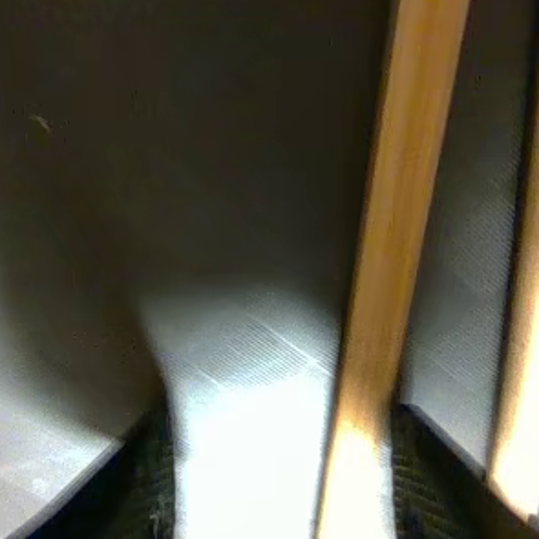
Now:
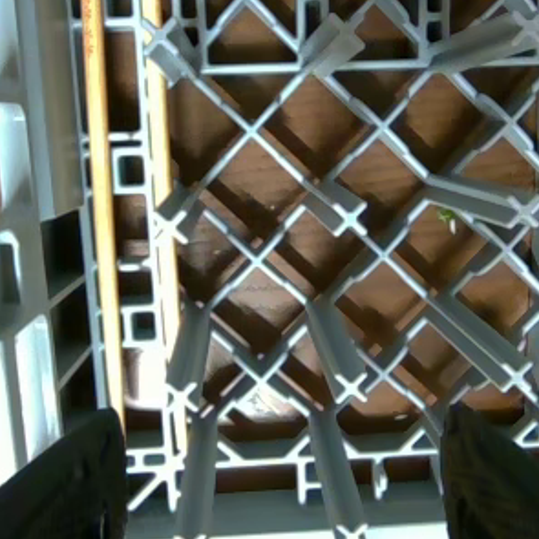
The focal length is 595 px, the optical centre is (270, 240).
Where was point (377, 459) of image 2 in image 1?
out of view
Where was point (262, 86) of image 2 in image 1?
out of view
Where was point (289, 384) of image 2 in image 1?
out of view
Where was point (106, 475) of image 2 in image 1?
on the gripper
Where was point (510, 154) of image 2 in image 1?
out of view
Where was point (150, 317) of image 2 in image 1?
out of view
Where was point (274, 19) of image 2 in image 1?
out of view
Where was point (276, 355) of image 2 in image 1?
out of view
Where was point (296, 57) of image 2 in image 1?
out of view
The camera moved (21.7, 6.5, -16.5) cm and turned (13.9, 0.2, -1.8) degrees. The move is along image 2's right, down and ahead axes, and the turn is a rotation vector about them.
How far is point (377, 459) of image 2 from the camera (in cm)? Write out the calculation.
Match in image 1: out of view, so can't triangulate
Depth by eye ~ 27.5 cm
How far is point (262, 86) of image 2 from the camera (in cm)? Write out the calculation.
Match in image 1: out of view, so can't triangulate
Depth by eye ~ 24.9 cm
